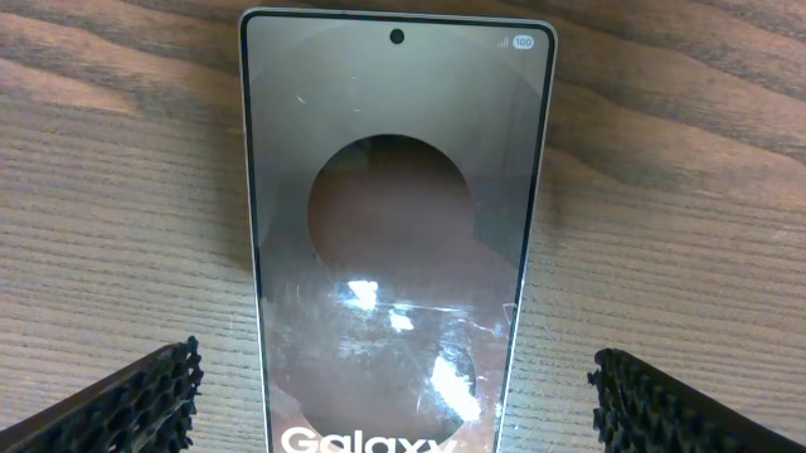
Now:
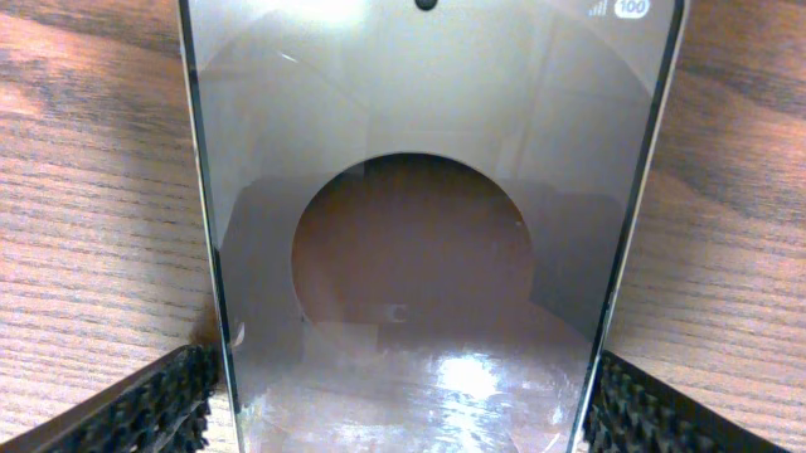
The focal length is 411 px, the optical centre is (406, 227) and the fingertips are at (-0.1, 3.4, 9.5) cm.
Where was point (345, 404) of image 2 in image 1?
[344, 324]
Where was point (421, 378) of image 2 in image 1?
[399, 301]
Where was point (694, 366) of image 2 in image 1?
[599, 297]
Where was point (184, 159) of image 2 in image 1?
[233, 144]
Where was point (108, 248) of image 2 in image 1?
[171, 210]
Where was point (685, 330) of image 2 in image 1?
[591, 268]
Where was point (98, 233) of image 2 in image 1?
[165, 198]
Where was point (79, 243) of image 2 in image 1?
[150, 206]
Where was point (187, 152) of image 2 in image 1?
[235, 139]
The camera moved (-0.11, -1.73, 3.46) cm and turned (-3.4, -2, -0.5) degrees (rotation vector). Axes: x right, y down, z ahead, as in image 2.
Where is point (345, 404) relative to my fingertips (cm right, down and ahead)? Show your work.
Same point in image 1: (344, 324)
Lens distortion: small
Corrected for the turn = (344, 324) rotated by (3.4, 2, 0.5) degrees = (359, 298)
Shift in y = 298 − 404 = -106 px
Pixels from centre = 298 − 227 = 71 px
Depth = (focal length × move down − pixels from centre × move ahead) / shift = (411 × (-1.73) − 71 × 3.46) / (-106) = (-711.03 − 245.66) / (-106) = -956.69 / (-106) = 9.0 cm
Right of the camera = (x − centre x) × depth / focal length = (345 − 406) × 9.0 / 411 = -1.3 cm
Down from the camera = (y − centre y) × depth / focal length = (404 − 227) × 9.0 / 411 = 3.9 cm
From the fingertips = (right, down, depth) − fingertips = (-1.3, 3.9, 9.0) − (-0.1, 3.4, 9.5) = (-1.2, 0.5, -0.5) cm
Between the fingers? yes
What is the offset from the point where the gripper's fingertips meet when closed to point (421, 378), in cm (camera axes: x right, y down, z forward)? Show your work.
Same point in image 1: (399, 301)
Lens distortion: small
Corrected for the turn = (399, 301) rotated by (3.4, 2, 0.5) degrees = (413, 276)
Shift in y = 276 − 378 = -102 px
Pixels from centre = 276 − 227 = 49 px
Depth = (focal length × move down − pixels from centre × move ahead) / shift = (411 × (-1.73) − 49 × 3.46) / (-102) = (-711.03 − 169.54) / (-102) = -880.57 / (-102) = 8.6 cm
Right of the camera = (x − centre x) × depth / focal length = (421 − 406) × 8.6 / 411 = 0.3 cm
Down from the camera = (y − centre y) × depth / focal length = (378 − 227) × 8.6 / 411 = 3.2 cm
From the fingertips = (right, down, depth) − fingertips = (0.3, 3.2, 8.6) − (-0.1, 3.4, 9.5) = (0.4, -0.2, -0.9) cm
Between the fingers? yes
